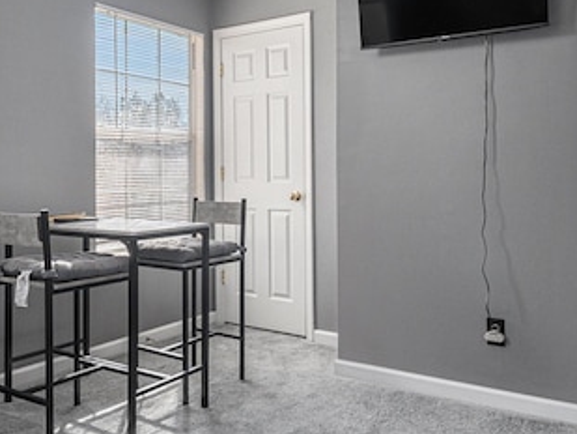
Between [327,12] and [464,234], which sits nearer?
[464,234]

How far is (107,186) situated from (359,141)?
157 cm

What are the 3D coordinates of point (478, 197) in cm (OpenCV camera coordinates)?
(90, -9, 283)

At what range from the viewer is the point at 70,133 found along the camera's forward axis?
3.47 m

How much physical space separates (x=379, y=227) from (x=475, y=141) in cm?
67

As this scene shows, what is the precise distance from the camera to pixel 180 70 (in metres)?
4.24

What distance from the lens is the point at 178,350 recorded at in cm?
359

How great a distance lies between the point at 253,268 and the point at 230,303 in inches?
12.9

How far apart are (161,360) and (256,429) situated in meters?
1.19

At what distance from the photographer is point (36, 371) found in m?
3.33

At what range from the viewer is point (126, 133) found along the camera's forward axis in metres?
3.86

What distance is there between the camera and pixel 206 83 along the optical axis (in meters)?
4.41

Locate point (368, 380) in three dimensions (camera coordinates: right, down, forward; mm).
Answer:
(430, 860, 3237)

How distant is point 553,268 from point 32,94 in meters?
2.74

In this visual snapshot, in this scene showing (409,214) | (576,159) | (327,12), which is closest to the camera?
(576,159)

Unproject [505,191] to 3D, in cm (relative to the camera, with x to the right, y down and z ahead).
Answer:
(100, -12, 276)

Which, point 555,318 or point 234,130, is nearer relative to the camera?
point 555,318

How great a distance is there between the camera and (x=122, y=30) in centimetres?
378

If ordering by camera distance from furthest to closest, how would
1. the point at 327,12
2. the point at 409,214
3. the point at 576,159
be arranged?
the point at 327,12, the point at 409,214, the point at 576,159

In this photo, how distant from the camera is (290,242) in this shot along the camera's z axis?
413cm

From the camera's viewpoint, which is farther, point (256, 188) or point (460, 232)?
point (256, 188)

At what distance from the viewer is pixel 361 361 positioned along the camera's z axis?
129 inches

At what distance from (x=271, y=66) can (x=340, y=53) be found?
3.19 feet
